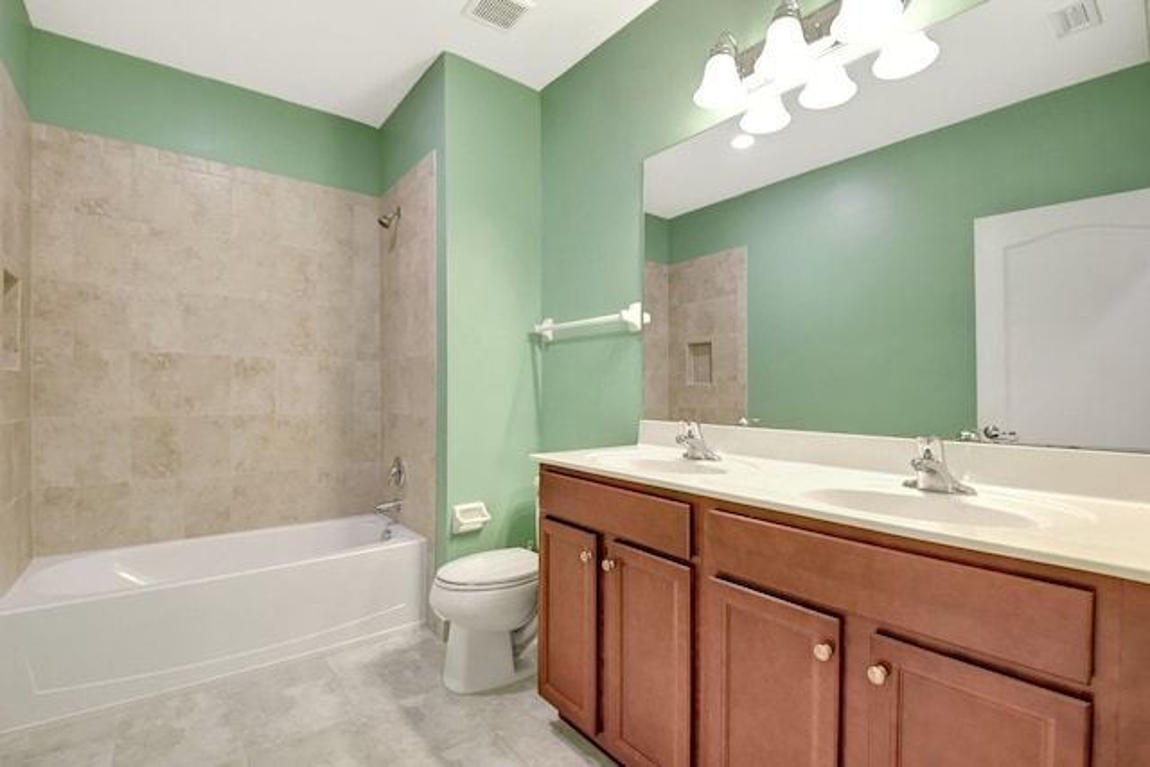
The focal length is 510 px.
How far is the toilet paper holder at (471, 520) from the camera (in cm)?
223.6
